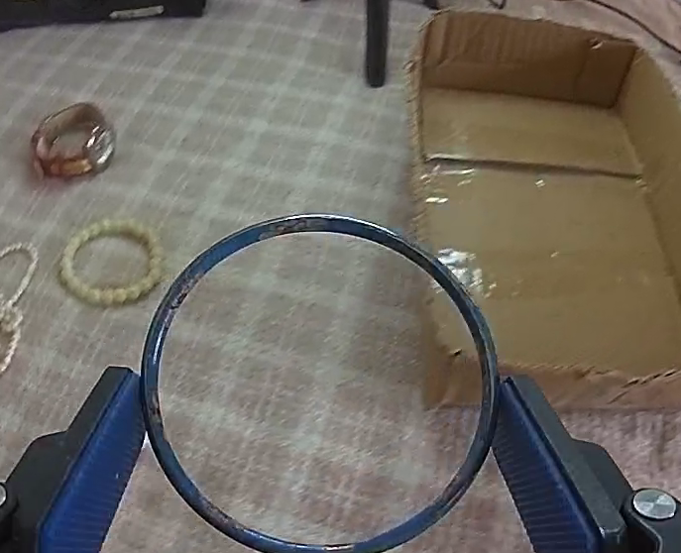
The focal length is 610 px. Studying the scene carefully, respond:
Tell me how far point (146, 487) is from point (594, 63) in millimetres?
391

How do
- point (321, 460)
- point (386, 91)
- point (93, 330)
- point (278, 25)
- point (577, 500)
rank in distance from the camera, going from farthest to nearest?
point (278, 25) → point (386, 91) → point (93, 330) → point (321, 460) → point (577, 500)

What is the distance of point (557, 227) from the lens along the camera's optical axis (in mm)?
347

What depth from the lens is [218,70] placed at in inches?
17.02

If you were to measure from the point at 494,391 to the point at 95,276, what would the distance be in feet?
0.881

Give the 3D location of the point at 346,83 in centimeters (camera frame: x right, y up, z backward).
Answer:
(0.5, 14.0, -42.8)

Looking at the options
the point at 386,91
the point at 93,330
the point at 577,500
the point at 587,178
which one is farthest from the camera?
the point at 386,91

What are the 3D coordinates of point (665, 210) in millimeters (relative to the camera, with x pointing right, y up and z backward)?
(205, 37, -344)

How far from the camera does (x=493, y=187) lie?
363 mm

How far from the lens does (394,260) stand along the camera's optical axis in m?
0.336

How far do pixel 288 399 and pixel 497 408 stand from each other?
18.6 centimetres

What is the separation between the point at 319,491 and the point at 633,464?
0.505 ft

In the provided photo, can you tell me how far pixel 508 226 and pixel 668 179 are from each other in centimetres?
11.4

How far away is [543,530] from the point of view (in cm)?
8.7

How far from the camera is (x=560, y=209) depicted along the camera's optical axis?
35.5 cm

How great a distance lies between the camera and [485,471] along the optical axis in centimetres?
27.0

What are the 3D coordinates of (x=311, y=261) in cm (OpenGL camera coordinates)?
(-1.6, 0.8, -33.3)

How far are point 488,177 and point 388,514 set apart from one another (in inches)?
8.35

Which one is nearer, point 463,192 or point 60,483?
point 60,483

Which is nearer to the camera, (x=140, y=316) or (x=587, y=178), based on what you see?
(x=140, y=316)

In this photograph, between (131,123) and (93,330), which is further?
(131,123)

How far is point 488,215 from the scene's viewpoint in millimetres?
350

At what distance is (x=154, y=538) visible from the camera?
246mm
